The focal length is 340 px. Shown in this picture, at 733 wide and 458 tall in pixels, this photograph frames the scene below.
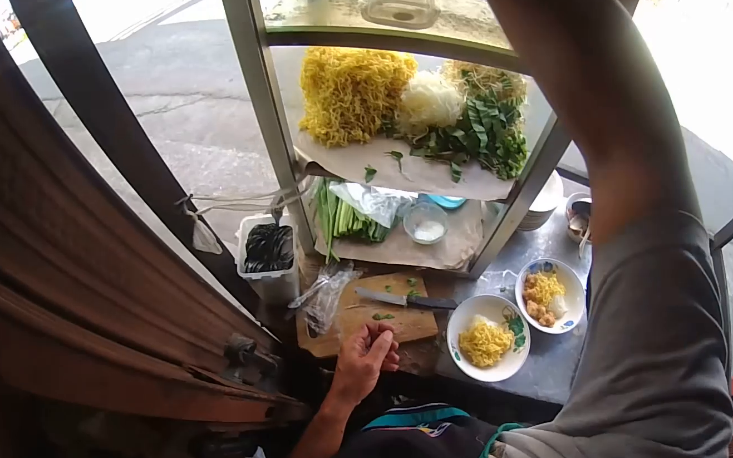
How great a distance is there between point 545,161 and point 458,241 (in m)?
0.352

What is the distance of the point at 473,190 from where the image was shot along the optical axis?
19.66 inches

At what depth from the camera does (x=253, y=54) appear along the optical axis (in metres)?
0.328

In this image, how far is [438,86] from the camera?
51.4cm

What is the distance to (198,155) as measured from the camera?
279.9cm

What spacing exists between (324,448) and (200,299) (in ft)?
0.899

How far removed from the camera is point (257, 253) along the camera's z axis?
589mm

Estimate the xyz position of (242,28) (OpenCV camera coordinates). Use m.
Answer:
(-0.127, -0.211, 0.296)

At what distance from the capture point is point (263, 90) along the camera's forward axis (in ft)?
1.232

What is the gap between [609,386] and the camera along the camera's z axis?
0.146 m

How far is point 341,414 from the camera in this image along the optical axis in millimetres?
431

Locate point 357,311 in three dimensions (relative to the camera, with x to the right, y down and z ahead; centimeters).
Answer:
(-1.7, 16.8, 68.4)

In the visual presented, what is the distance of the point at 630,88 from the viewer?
0.459 ft

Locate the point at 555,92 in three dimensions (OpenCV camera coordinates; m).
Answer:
(0.122, -0.088, 0.184)

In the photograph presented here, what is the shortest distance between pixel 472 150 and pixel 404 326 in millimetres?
368

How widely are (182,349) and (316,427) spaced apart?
0.718 feet
